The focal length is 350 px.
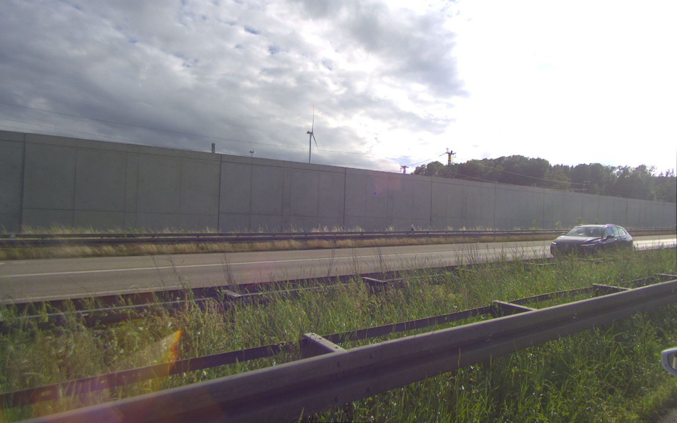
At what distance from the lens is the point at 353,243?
21.4m

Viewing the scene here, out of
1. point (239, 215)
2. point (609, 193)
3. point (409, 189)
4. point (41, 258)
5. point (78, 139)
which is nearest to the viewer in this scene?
point (41, 258)

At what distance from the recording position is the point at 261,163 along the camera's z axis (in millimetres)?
25054

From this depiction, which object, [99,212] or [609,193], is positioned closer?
[99,212]

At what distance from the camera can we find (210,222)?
2323 centimetres

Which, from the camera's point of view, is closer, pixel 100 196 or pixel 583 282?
pixel 583 282

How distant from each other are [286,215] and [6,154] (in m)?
15.8

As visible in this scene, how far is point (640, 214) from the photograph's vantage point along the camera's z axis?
61204 mm

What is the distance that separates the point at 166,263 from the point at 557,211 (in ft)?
162

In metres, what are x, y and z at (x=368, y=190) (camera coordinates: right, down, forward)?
(2.35, -1.99, 30.12)

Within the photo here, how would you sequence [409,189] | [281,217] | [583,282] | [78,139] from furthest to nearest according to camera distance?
1. [409,189]
2. [281,217]
3. [78,139]
4. [583,282]

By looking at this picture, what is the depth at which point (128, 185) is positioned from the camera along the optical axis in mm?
20759

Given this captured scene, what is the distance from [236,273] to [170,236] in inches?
345

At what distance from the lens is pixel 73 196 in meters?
19.4

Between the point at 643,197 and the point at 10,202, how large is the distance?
275 feet

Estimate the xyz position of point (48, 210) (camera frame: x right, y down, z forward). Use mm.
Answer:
(-15892, -155, 18841)

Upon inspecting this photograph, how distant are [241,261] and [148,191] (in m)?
12.5

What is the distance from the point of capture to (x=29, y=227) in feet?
50.5

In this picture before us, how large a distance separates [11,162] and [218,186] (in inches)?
411

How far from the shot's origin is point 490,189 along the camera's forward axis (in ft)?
128

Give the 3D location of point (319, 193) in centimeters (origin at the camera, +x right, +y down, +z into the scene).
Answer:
(-173, -155, 2758)

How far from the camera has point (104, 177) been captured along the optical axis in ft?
66.0

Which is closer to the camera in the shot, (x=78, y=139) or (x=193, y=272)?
(x=193, y=272)
